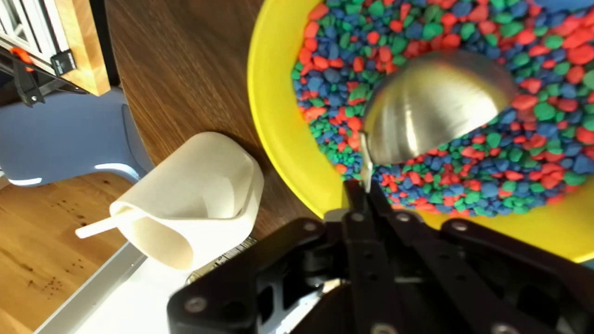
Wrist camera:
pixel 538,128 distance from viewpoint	14.5 centimeters
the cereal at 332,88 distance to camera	18.3 centimeters
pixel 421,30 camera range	15.0 centimeters
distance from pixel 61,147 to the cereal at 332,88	180.7 centimeters
